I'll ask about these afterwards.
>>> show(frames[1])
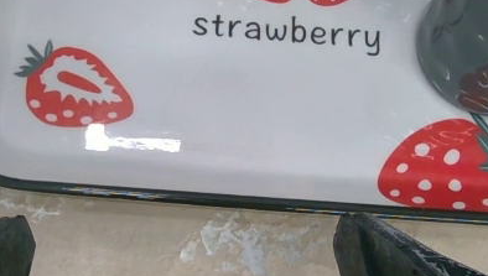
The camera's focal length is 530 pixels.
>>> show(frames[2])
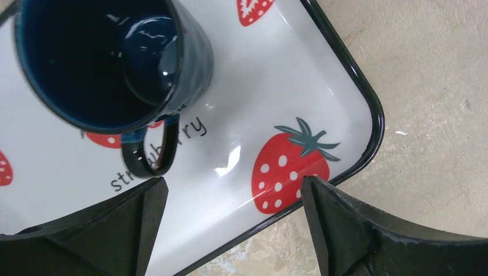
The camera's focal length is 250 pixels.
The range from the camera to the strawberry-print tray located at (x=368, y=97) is 18.3 cm.
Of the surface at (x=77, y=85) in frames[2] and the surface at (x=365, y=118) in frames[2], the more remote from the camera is the surface at (x=365, y=118) in frames[2].
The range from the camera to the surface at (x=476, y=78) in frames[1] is 27.0 cm.
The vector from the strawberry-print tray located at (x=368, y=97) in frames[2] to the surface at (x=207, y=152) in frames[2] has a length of 13.6 cm.
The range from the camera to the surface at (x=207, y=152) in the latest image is 21.6 cm.
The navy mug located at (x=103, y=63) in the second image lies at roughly 18.2 cm from the camera.
